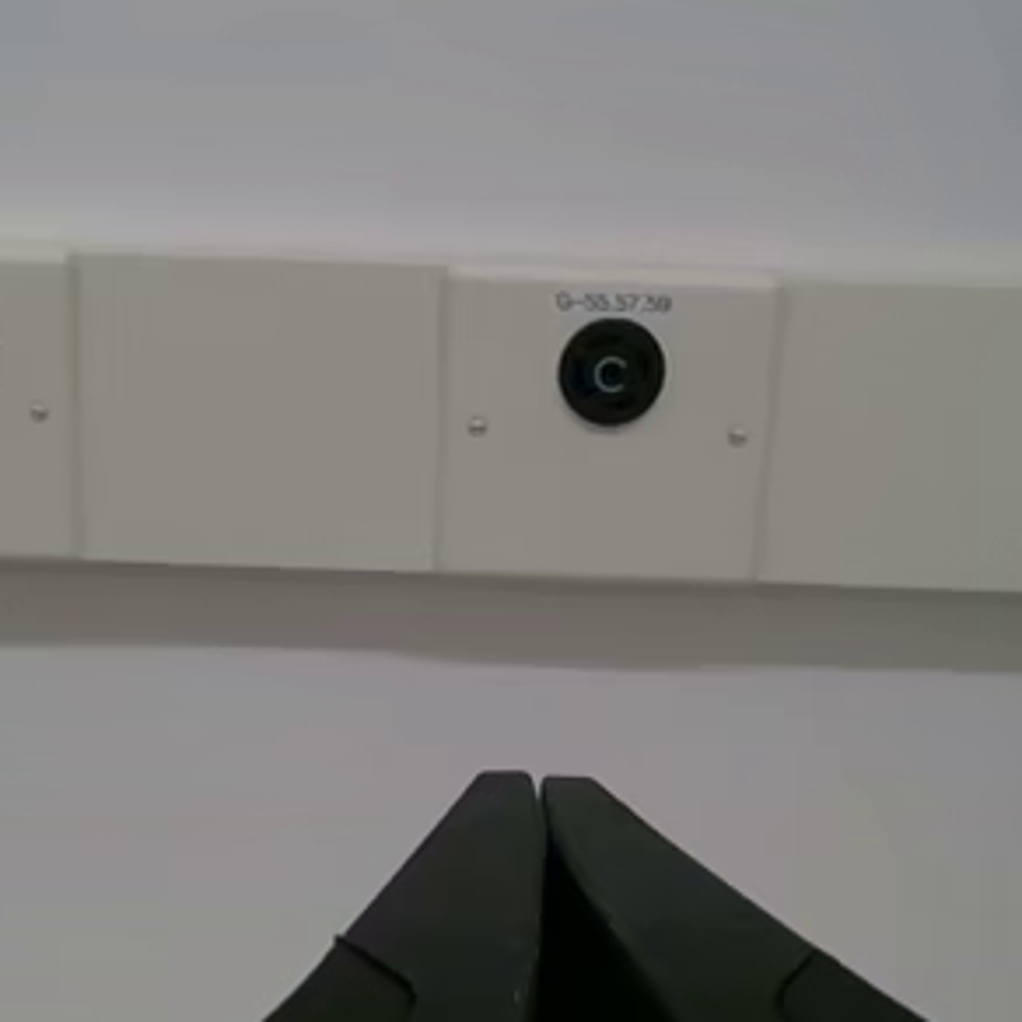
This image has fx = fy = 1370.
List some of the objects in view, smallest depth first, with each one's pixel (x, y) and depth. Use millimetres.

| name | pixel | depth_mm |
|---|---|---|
| black round power socket | [610, 372] | 482 |
| white electrical outlet | [600, 425] | 488 |

